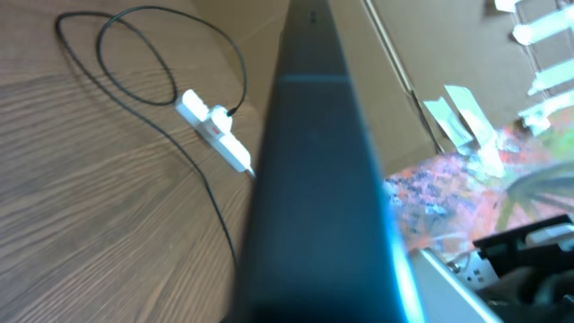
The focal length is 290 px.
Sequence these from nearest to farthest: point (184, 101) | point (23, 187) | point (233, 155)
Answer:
point (23, 187)
point (184, 101)
point (233, 155)

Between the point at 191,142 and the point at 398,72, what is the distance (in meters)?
0.615

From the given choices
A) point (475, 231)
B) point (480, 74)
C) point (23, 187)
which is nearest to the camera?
point (23, 187)

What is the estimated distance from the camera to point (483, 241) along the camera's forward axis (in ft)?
1.560

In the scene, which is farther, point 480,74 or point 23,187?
point 480,74

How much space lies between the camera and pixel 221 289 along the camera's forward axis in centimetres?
44.0

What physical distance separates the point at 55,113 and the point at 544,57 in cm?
105.9

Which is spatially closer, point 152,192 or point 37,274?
point 37,274

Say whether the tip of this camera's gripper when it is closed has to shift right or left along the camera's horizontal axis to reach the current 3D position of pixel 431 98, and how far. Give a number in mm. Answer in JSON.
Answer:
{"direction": "right", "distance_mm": 417}

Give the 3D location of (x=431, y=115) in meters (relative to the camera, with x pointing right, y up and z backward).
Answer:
(0.423, 0.138, -0.854)

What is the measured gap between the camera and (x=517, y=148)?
2.771 ft

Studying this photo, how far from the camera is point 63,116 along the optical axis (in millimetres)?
342

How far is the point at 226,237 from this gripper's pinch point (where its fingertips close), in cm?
43.8

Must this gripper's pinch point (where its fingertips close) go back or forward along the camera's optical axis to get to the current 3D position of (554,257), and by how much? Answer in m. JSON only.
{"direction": "forward", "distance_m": 0.109}

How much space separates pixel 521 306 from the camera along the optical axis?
17.7 cm

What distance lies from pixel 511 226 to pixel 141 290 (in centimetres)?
106.4

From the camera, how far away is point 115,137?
39.4cm

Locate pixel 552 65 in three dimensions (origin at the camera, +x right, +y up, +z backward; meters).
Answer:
(0.697, 0.253, -0.761)

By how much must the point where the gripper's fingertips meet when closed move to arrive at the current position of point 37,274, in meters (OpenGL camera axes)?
(-0.220, -0.065, -0.159)

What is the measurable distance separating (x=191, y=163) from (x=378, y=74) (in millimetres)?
600

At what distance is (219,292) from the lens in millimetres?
432

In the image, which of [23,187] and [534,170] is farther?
[534,170]

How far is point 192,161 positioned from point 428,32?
70.7 centimetres

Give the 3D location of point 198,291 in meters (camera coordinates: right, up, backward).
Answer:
(-0.025, -0.036, -0.081)

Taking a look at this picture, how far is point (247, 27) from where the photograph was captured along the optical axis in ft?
2.882

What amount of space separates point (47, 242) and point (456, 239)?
1072 millimetres

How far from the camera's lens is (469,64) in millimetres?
794
